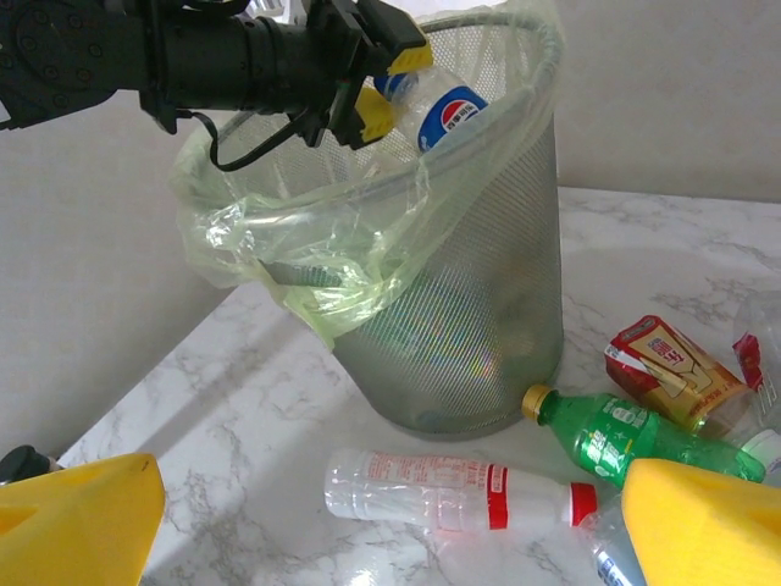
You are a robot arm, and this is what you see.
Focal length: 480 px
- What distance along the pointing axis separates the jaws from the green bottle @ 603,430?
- ~7.9 inches
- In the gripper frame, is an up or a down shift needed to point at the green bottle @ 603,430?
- down
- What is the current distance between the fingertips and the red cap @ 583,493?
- ~12.0 inches
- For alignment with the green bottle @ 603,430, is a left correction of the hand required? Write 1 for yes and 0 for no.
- 0
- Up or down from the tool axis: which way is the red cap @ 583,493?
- down
